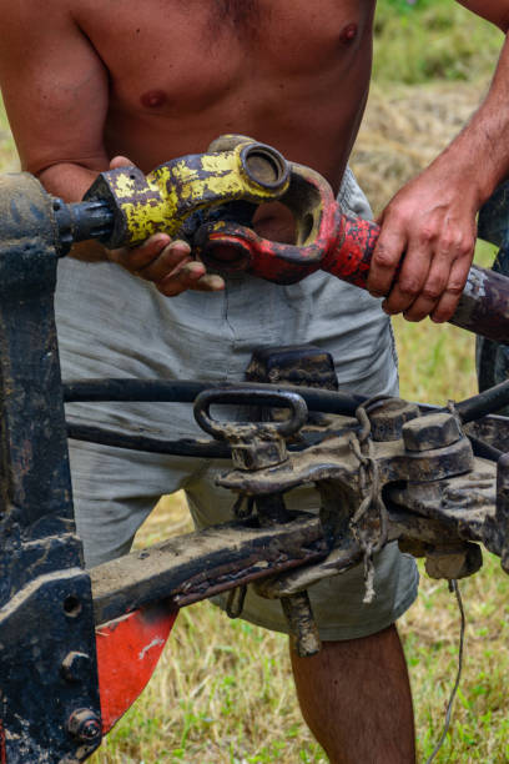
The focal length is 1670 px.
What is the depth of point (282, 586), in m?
1.47
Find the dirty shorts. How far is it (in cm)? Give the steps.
Pixel: (217, 353)
Opposite edges: (71, 260), (393, 619)
Size in pixels = sqrt((393 - 71)^2 + (619 - 260)^2) = 482 px
Physical size: about 52.7 cm
Distance = focal length * physical size / size in pixels = 1670 * 52.7 / 482 = 182.6 cm
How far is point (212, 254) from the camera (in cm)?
151.5
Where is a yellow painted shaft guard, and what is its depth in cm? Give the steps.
Pixel: (177, 191)
Opposite edges: (87, 196), (287, 174)
Size in pixels = sqrt((287 - 87)^2 + (196 - 174)^2) = 201 px
Physical size: about 17.5 cm
Distance = focal length * physical size / size in pixels = 1670 * 17.5 / 201 = 145.4 cm
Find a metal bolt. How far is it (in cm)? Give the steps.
Pixel: (431, 432)
Opposite edges: (403, 437), (458, 427)
Size in pixels = sqrt((458 - 403)^2 + (437 - 427)^2) = 56 px
Physical size: about 4.9 cm
Distance = focal length * physical size / size in pixels = 1670 * 4.9 / 56 = 146.1 cm
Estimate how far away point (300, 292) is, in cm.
184.5
